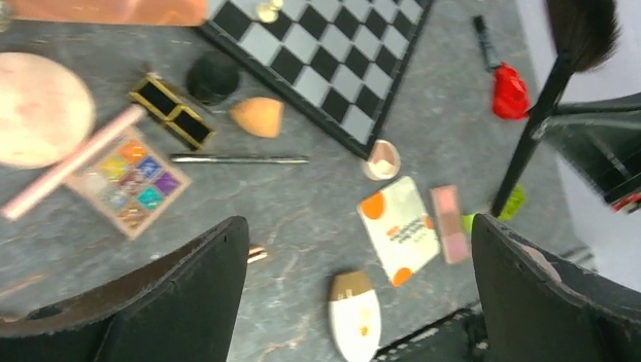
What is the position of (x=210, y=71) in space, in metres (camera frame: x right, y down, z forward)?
(-0.101, -0.102, 0.421)

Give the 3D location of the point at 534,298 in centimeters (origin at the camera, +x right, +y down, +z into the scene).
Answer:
(4.4, 2.4, 8.8)

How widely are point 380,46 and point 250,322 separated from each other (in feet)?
1.19

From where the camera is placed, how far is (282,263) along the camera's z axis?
1.524 feet

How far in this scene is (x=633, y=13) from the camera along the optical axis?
69.1cm

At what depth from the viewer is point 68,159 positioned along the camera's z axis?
0.37 metres

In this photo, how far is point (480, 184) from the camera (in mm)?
665

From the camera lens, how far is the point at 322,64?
508 mm

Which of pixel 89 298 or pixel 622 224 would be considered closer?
pixel 89 298

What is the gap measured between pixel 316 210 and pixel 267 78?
0.15 meters

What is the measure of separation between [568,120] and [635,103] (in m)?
0.05

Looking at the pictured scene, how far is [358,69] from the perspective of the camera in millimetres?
537

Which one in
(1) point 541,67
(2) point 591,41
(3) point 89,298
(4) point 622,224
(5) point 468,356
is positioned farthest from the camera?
(1) point 541,67

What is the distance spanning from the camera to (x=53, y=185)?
0.36 meters

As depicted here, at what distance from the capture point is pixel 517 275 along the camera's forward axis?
0.10m

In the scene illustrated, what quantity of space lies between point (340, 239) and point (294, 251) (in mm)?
61

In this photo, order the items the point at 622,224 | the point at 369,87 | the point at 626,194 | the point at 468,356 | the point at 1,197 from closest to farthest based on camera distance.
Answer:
the point at 626,194, the point at 1,197, the point at 369,87, the point at 468,356, the point at 622,224

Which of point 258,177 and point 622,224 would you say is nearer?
point 258,177

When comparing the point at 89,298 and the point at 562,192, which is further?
the point at 562,192

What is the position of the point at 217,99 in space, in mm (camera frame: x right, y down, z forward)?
(-97, -78, 434)

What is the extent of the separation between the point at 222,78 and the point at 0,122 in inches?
6.73

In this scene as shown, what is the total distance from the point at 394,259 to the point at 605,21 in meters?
0.37

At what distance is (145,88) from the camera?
39.9 centimetres
